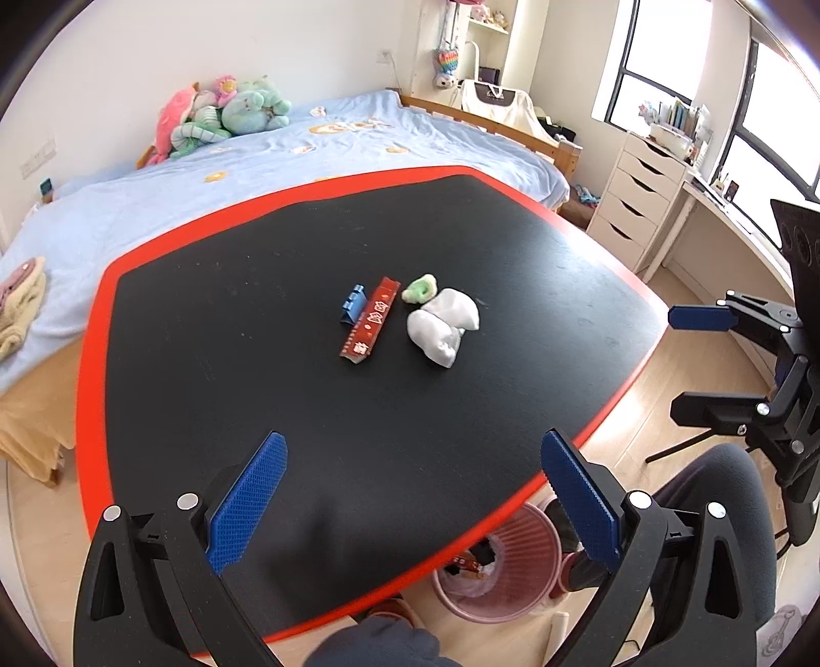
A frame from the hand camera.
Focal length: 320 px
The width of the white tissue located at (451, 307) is 4 centimetres.
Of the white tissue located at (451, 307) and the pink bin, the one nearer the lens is the white tissue.
